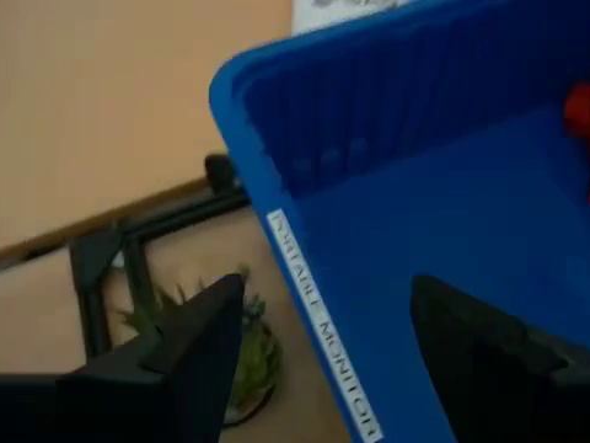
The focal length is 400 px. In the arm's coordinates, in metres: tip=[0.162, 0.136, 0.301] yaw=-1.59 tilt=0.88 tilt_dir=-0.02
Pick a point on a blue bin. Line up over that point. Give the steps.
Blue bin: pixel (416, 170)
Spot straight below the gripper: (306, 409)
Offset right in the image ≈ 0.141 m
Offset up in the image ≈ 0.268 m
Image right, in the arm's axes = (cos(yaw), sin(yaw)) = (cos(-1.59), sin(-1.59)) = (-0.019, -1.000)
Image up, in the arm's axes = (-sin(yaw), cos(yaw)) = (1.000, -0.019)
Move = offset right * image right + offset up * image up = 0.141 * (-0.019, -1.000) + 0.268 * (1.000, -0.019) = (0.265, -0.146) m
Target = tip + move = (0.162, 0.136) + (0.265, -0.146) = (0.427, -0.010) m
Distance to move = sqrt(0.265^2 + (-0.146)^2) = 0.303 m
Lined up before the move (within 0.02 m)? 0.303 >= 0.02, so no
